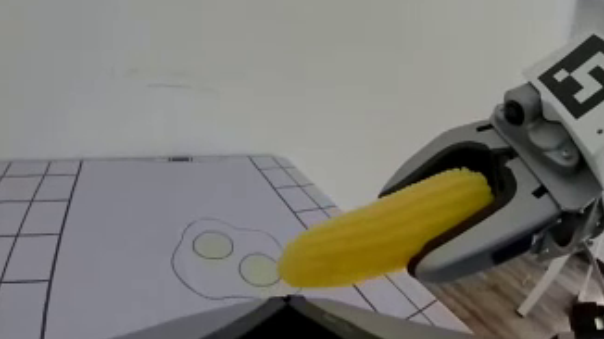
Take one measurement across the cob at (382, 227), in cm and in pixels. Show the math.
Physical size ≈ 4.5 cm
Edge pixels: (372, 202), (400, 269)
Size in pixels = √((400 − 372)² + (269 − 202)²) = 73 px
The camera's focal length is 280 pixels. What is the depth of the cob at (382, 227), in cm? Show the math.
Distance from the camera = focal length × physical size ÷ size in pixels = 280 × 4.5 ÷ 73 = 17.3 cm
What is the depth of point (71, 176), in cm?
35.5
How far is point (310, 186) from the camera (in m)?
0.487
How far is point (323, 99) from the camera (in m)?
0.571
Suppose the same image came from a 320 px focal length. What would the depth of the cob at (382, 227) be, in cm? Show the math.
Distance from the camera = focal length × physical size ÷ size in pixels = 320 × 4.5 ÷ 73 = 19.7 cm
